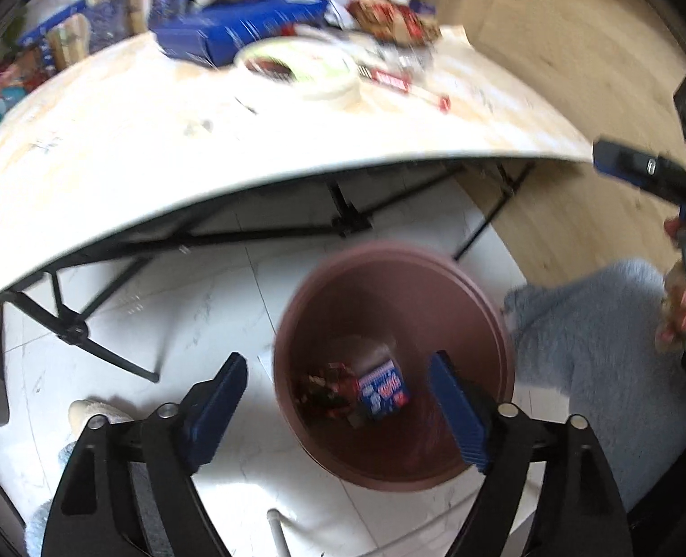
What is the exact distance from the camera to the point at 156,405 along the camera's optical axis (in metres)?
0.439

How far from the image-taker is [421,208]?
831mm

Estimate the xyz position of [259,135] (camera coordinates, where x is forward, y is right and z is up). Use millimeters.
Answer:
(127, -43, 75)

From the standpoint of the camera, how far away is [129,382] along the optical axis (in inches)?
17.37

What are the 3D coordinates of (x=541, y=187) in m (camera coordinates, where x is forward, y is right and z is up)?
(0.635, 0.587, 0.267)

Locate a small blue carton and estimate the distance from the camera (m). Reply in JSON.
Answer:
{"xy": [383, 388], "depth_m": 0.448}

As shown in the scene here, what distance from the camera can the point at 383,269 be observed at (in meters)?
0.324

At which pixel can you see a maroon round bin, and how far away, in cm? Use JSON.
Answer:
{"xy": [473, 305], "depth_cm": 30.8}

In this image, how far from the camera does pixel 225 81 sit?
155mm

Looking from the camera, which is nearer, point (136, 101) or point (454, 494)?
point (136, 101)

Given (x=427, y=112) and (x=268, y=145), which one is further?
(x=427, y=112)

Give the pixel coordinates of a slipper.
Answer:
[93, 409]

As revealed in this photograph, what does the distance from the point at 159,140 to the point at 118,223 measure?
2.35 inches

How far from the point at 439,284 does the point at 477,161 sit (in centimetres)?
18.4

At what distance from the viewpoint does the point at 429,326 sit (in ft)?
1.284

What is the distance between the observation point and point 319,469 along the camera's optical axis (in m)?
0.454

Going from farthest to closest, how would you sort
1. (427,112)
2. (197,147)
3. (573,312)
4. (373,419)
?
(373,419) → (573,312) → (427,112) → (197,147)

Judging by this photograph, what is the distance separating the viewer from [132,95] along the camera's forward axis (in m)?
0.138

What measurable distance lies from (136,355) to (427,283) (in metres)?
0.601

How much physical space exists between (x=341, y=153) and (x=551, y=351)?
35.9cm
